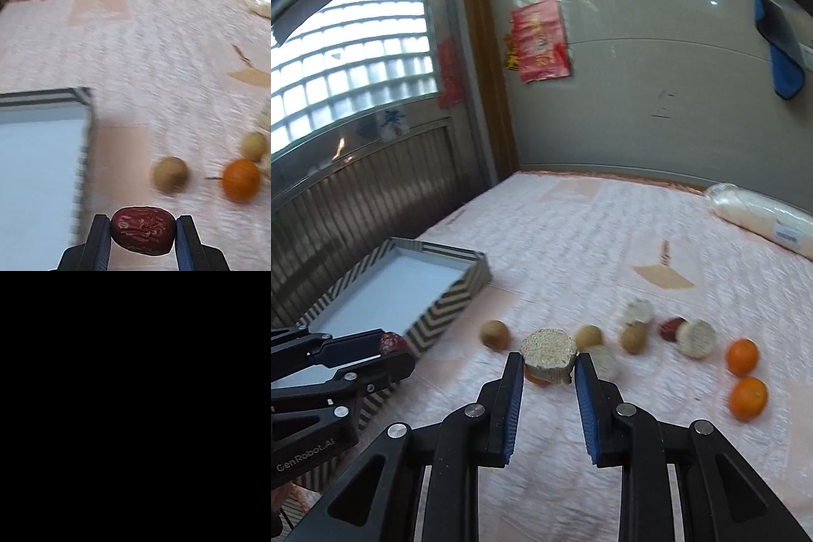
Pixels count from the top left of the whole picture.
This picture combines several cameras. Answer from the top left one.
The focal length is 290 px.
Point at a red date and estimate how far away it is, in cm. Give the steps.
Location: (143, 237)
Endpoints: (142, 206), (142, 254)
Apparent size = 254 - 206 = 48 px
True size: about 2.1 cm
Depth = focal length * true size / apparent size = 290 * 2.1 / 48 = 12.7 cm
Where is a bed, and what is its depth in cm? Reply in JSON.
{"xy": [191, 60], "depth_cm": 34.5}
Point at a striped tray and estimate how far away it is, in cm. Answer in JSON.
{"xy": [85, 149], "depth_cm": 20.5}
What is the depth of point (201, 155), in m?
0.242
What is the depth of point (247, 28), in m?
0.420
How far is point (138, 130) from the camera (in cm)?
26.1
